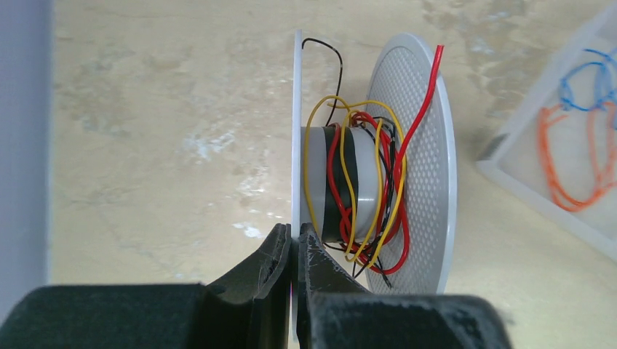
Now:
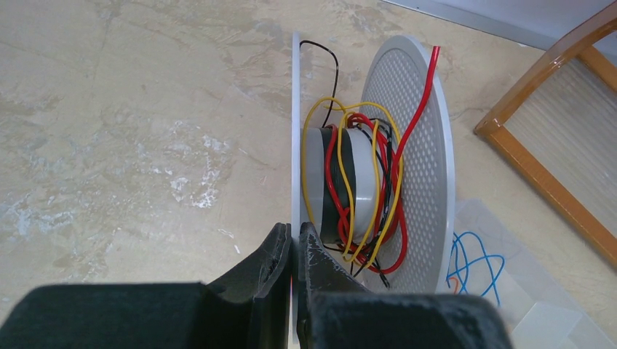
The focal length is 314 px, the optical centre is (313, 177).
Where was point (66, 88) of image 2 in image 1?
[194, 35]
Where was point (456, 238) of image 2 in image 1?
[605, 59]
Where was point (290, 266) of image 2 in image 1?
on the gripper
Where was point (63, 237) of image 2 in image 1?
[231, 152]
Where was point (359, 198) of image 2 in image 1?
moved
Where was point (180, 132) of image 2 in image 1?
[291, 42]
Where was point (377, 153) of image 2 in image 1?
moved
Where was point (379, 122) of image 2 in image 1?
moved
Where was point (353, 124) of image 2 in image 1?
moved
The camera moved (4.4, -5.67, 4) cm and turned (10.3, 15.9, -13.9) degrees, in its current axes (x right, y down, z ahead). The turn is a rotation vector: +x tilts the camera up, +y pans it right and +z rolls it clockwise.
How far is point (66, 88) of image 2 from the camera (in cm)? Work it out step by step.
Same point in image 1: (194, 35)
Lens distortion: small
Without the rotation = (194, 35) rotated by (-10.3, -15.9, 13.9) degrees = (131, 48)
Parallax in x = 131 − 66 = 65 px
Pixels from centre = 131 − 313 = -182 px
Depth = (focal length × move right − pixels from centre × move ahead) / parallax = (314 × 4.4 − (-182) × 4) / 65 = (1381.6 − (-728)) / 65 = 2109.6 / 65 = 32.5 cm
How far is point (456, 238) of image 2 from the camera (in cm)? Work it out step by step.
Same point in image 1: (605, 59)
Lens distortion: small
Without the rotation = (605, 59) rotated by (-10.3, -15.9, 13.9) degrees = (477, 183)
Parallax in y = 183 − 238 = -55 px
Pixels from centre = 183 − 177 = 6 px
Depth = (focal length × move down − pixels from centre × move ahead) / parallax = (314 × (-5.67) − 6 × 4) / (-55) = (-1780.38 − 24) / (-55) = -1804.38 / (-55) = 32.8 cm
